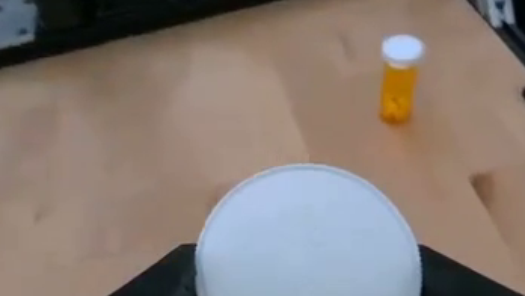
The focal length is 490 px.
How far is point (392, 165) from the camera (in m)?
0.336
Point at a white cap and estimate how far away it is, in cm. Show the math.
Location: (308, 259)
Edges: (198, 274), (420, 274)
Size in pixels = 420 - 198 = 222 px
Actual size: about 4.2 cm
Distance = focal length * actual size / size in pixels = 490 * 4.2 / 222 = 9.3 cm
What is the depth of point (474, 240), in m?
0.294
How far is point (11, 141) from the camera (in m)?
0.398
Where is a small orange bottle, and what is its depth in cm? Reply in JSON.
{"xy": [402, 47], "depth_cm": 31.5}
